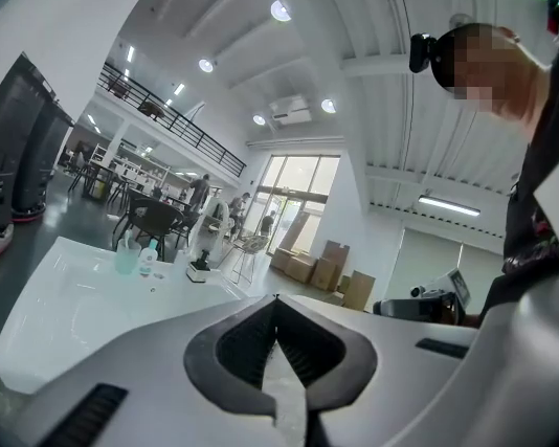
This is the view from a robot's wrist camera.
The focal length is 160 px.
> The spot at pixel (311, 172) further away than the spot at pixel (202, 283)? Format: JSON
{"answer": true}
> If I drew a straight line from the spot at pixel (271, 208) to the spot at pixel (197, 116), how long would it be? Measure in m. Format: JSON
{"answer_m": 4.41}
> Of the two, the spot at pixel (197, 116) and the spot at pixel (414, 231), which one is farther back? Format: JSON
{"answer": "spot at pixel (197, 116)"}
